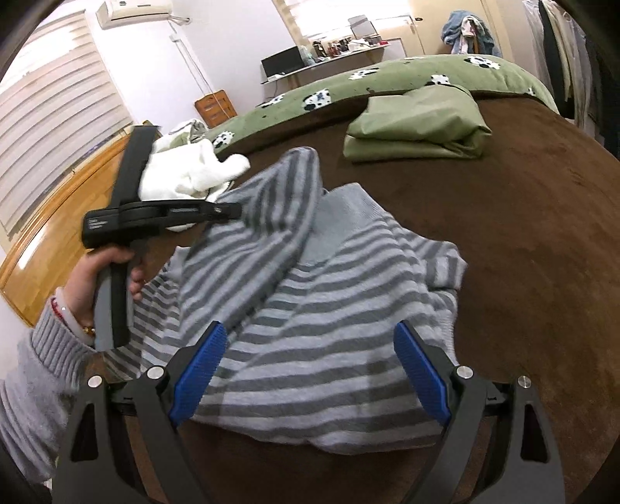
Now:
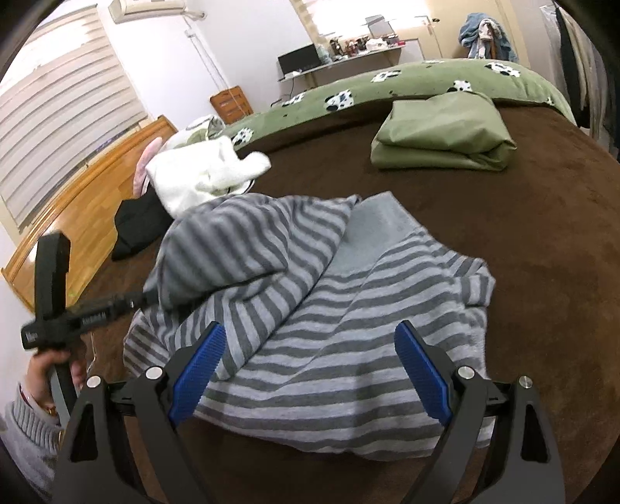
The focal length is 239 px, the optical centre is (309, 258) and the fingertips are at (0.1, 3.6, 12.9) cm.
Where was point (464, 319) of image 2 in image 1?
[426, 299]
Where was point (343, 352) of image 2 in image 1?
[298, 337]
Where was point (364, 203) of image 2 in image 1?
[330, 194]
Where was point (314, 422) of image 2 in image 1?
[267, 408]
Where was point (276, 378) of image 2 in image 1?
[235, 365]
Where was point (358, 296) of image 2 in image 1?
[317, 280]
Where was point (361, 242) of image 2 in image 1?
[327, 232]
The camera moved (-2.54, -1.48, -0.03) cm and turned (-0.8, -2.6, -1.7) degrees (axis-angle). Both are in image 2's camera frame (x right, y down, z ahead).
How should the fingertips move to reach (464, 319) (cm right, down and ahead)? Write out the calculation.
In image 1: (426, 299)
Lens distortion: too large to triangulate
Depth ≈ 13.1 cm
Right of the camera ≈ 10.3 cm
Down from the camera ≈ 4.1 cm
From the fingertips = (right, down, depth) - fingertips = (10.3, 4.1, 13.1) - (0.1, 3.6, 12.9) = (10.2, 0.5, 0.2) cm
Between the fingers? no
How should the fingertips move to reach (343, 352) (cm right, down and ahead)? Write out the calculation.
In image 1: (298, 337)
Lens distortion: too large to triangulate
Depth ≈ 15.0 cm
Right of the camera ≈ 2.3 cm
Down from the camera ≈ 6.3 cm
From the fingertips = (right, down, depth) - fingertips = (2.3, 6.3, 15.0) - (0.1, 3.6, 12.9) = (2.2, 2.7, 2.1) cm
Between the fingers? no
